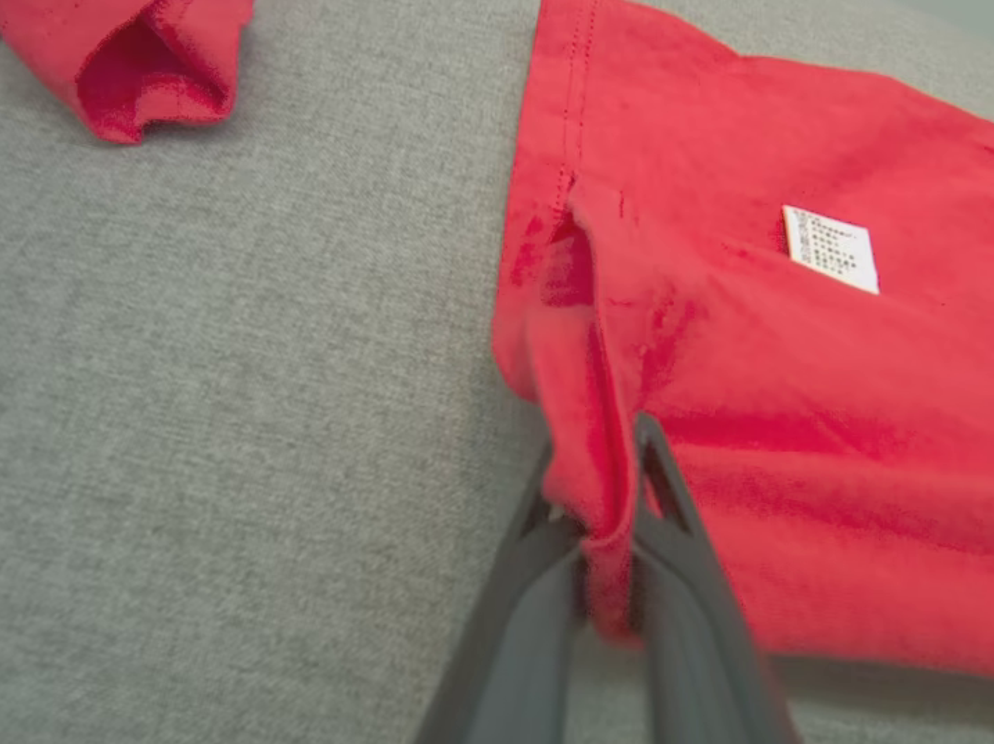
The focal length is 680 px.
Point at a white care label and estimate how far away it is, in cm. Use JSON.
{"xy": [828, 243], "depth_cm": 18.8}
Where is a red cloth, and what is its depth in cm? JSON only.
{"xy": [114, 0], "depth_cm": 14.6}
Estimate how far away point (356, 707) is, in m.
0.109
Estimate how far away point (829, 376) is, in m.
0.142
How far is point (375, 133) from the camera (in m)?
0.172
